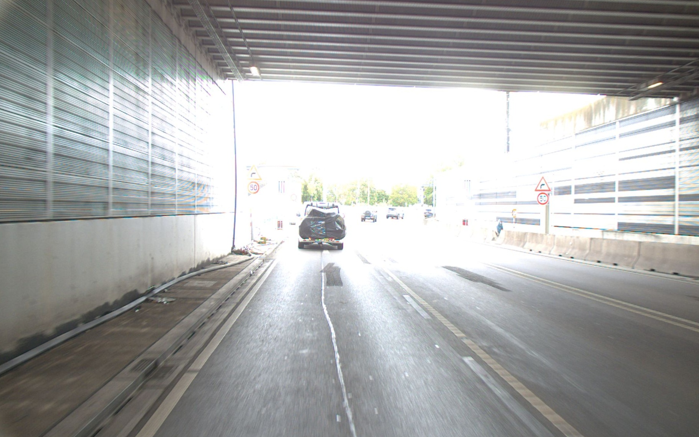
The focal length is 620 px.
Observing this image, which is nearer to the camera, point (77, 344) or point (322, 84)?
point (77, 344)

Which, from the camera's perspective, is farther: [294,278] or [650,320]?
[294,278]

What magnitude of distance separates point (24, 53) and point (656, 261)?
17.6 m

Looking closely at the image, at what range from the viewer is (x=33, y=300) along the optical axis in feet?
21.0

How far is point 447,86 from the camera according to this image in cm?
1955

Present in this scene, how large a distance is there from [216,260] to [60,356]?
11170 mm

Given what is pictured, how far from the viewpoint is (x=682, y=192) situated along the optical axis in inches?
769

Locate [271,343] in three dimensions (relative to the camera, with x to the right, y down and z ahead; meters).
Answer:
(-0.93, 1.42, 7.46)

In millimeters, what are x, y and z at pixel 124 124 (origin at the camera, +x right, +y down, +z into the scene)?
(-3396, -1349, 9385)

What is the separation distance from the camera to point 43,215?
6.66m

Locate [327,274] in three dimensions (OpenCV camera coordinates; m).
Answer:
(-0.56, 1.31, 15.25)

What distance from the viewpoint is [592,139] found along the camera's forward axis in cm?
2603

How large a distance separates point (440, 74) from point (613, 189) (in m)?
10.3

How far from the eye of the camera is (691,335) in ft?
26.0

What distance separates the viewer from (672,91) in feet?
65.1

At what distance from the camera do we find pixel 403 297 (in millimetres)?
11335

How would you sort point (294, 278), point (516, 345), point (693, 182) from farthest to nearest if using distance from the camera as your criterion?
point (693, 182), point (294, 278), point (516, 345)

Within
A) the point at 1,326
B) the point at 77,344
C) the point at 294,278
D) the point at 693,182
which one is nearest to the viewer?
the point at 1,326

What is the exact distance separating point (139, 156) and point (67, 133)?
2924 mm

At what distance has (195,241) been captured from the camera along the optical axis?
14.6 meters

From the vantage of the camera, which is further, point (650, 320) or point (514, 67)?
point (514, 67)

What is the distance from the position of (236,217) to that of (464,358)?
15.5 meters

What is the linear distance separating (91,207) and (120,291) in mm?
1671
